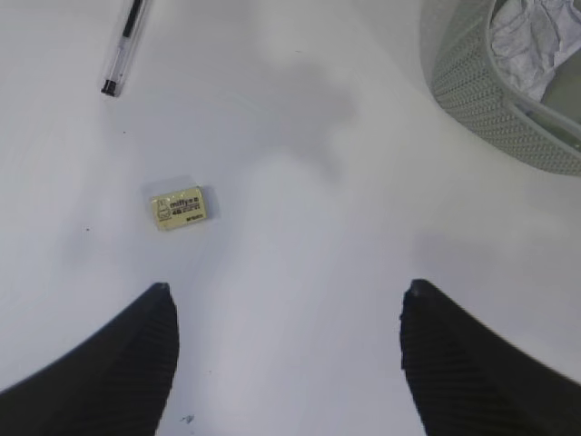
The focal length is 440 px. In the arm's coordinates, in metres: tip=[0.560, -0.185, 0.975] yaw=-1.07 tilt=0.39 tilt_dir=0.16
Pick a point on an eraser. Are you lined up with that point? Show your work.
Eraser: pixel (179, 207)
Going straight down, the gripper lands at: (246, 223)
Error right in the image ≈ -0.043 m
Error up in the image ≈ 0.012 m
Image right, in the arm's axes = (cos(yaw), sin(yaw)) = (cos(-1.07), sin(-1.07)) = (0.480, -0.877)
Image up, in the arm's axes = (-sin(yaw), cos(yaw)) = (0.877, 0.480)
Move = error right · image right + error up · image up = -0.043 · (0.480, -0.877) + 0.012 · (0.877, 0.480) = (-0.010, 0.043) m
Target = tip + move = (0.560, -0.185) + (-0.010, 0.043) = (0.550, -0.142) m
Distance to move = √((-0.010)² + 0.043²) = 0.044 m
Lined up (within 0.02 m)? 0.044 ≥ 0.02, so no
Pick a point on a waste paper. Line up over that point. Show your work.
Waste paper: pixel (526, 37)
Going straight down, the gripper lands at: (246, 223)
Error right in the image ≈ 0.183 m
Error up in the image ≈ 0.121 m
Image right, in the arm's axes = (cos(yaw), sin(yaw)) = (cos(-1.07), sin(-1.07)) = (0.480, -0.877)
Image up, in the arm's axes = (-sin(yaw), cos(yaw)) = (0.877, 0.480)
Move = error right · image right + error up · image up = 0.183 · (0.480, -0.877) + 0.121 · (0.877, 0.480) = (0.194, -0.102) m
Target = tip + move = (0.560, -0.185) + (0.194, -0.102) = (0.754, -0.287) m
Distance to move = √(0.194² + (-0.102)²) = 0.219 m
Lined up before moving (within 0.02 m)? 0.219 ≥ 0.02, so no
